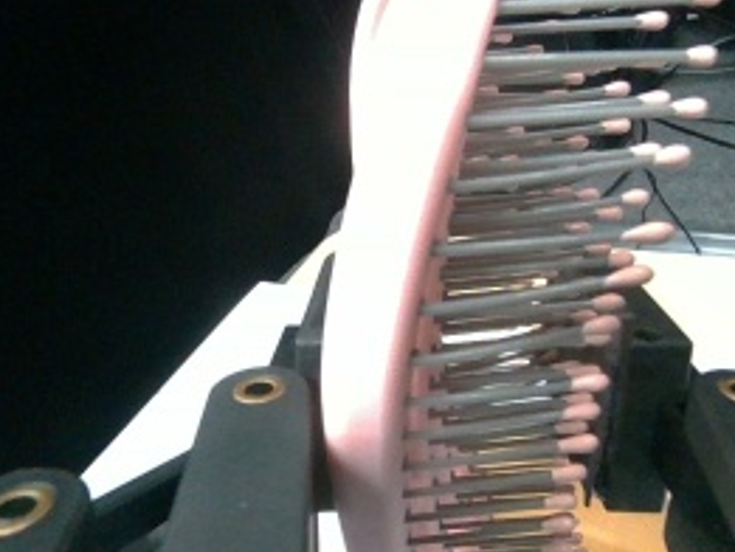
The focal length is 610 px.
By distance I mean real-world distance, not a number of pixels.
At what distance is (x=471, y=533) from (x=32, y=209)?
1.098 m

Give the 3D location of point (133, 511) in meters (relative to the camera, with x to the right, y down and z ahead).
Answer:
(-0.026, 0.026, 0.069)

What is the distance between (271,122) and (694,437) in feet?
4.405

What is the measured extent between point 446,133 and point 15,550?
56 millimetres

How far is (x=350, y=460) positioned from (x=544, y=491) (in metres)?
0.028

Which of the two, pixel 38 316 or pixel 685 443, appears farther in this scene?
pixel 38 316

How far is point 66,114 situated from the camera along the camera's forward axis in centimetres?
103.1

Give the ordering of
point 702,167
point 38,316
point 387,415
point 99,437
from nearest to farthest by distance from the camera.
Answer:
point 387,415 < point 38,316 < point 99,437 < point 702,167

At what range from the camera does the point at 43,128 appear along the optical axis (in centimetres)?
100.8

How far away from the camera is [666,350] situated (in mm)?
74

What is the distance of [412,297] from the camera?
0.220 feet

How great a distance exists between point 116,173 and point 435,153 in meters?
1.151

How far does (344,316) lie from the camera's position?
0.226ft

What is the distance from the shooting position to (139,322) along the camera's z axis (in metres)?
1.192

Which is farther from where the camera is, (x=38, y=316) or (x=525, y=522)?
(x=38, y=316)

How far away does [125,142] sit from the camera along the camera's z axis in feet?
3.645

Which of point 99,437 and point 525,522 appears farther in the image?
point 99,437

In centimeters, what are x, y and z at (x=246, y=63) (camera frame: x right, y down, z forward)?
(-24.7, -43.9, 126.6)

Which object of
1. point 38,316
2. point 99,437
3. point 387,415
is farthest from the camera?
point 99,437

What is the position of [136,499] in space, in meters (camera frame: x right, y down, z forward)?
(-0.025, 0.025, 0.069)

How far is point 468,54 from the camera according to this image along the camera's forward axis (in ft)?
0.210

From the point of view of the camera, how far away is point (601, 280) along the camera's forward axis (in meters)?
0.077

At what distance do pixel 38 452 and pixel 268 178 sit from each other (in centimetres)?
68.3
